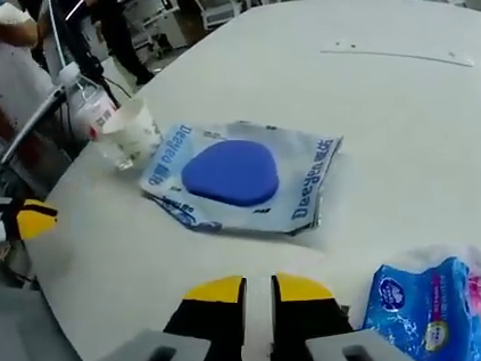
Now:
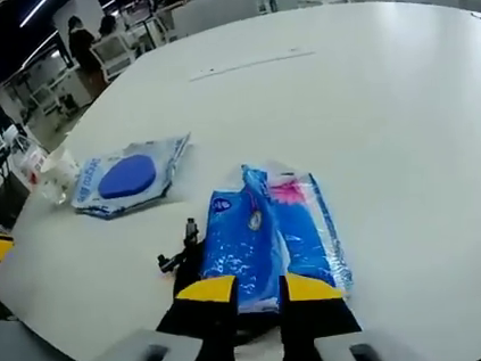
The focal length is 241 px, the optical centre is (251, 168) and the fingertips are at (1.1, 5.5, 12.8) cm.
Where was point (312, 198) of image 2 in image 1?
out of view
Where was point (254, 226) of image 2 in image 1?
[431, 342]
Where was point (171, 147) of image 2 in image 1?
[309, 149]
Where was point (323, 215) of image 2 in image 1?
out of view
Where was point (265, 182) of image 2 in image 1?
[466, 285]
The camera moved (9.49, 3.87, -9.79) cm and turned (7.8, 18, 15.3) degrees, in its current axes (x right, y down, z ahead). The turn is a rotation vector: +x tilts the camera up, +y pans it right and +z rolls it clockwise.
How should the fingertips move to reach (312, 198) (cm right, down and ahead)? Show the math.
Match in image 1: out of view, so can't triangulate
Estimated depth ≈ 21.1 cm
Right of the camera = (x - centre x) · depth / focal length = (312 - 251) · 21.1 / 241 = 5.3 cm
Down from the camera = (y - centre y) · depth / focal length = (198 - 168) · 21.1 / 241 = 2.6 cm
Offset = (right, down, depth) - fingertips = (5.3, 2.6, 21.1) - (1.1, 5.5, 12.8) = (4.2, -2.9, 8.3) cm
Would the fingertips close on that exact spot? no
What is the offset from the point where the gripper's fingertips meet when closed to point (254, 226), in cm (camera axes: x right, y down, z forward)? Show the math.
Match in image 1: (431, 342)
Lens distortion: too large to triangulate
Estimated depth ≈ 19.7 cm
Right of the camera = (x - centre x) · depth / focal length = (254 - 251) · 19.7 / 241 = 0.2 cm
Down from the camera = (y - centre y) · depth / focal length = (226 - 168) · 19.7 / 241 = 4.7 cm
Offset = (right, down, depth) - fingertips = (0.2, 4.7, 19.7) - (1.1, 5.5, 12.8) = (-0.9, -0.8, 6.9) cm
Would the fingertips close on that exact spot? no
